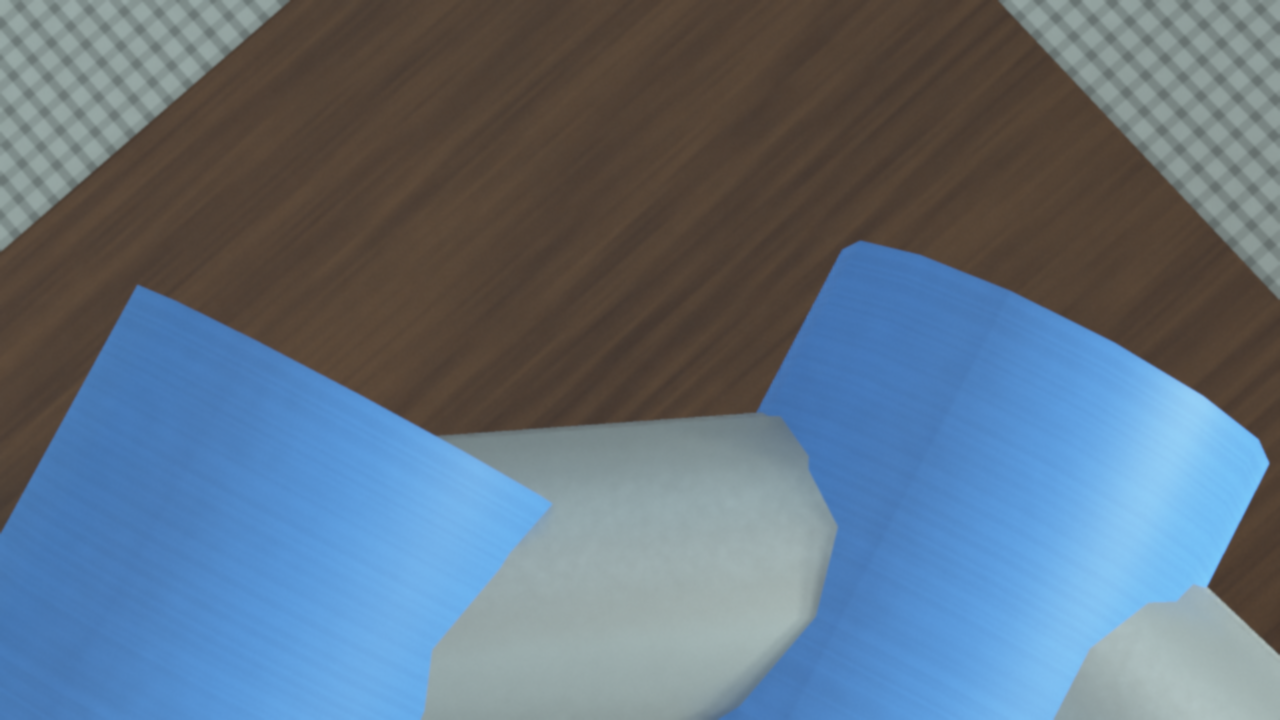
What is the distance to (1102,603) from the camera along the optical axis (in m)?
0.626

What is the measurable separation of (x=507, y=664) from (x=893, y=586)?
79 millimetres

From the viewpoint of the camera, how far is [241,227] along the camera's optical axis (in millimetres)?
1064

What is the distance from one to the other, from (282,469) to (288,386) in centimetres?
1.6

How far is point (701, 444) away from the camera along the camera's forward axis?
2.098 ft

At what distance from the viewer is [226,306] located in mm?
1060

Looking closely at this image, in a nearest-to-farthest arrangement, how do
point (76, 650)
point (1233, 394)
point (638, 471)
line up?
point (76, 650) → point (638, 471) → point (1233, 394)

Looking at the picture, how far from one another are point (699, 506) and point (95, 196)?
1.624ft

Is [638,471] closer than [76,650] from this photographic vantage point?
No

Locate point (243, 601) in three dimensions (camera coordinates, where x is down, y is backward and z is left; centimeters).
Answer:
(4.6, -58.7, 7.6)

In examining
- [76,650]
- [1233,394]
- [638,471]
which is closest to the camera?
[76,650]

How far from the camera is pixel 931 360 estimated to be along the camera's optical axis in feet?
2.066

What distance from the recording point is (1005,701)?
620 millimetres

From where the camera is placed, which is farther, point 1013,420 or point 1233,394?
point 1233,394

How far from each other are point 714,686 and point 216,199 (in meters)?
0.488

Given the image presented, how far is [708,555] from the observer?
24.43 inches

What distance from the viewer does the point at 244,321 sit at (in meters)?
1.059

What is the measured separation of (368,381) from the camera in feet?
3.451

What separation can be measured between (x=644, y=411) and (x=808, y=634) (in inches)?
16.67

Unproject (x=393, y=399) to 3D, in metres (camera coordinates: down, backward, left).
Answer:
(0.013, -1.050, 0.084)

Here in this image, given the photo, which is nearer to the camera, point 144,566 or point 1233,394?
point 144,566

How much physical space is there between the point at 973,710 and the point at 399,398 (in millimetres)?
460

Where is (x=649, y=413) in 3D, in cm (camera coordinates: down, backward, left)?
(1.8, -104.2, -0.3)
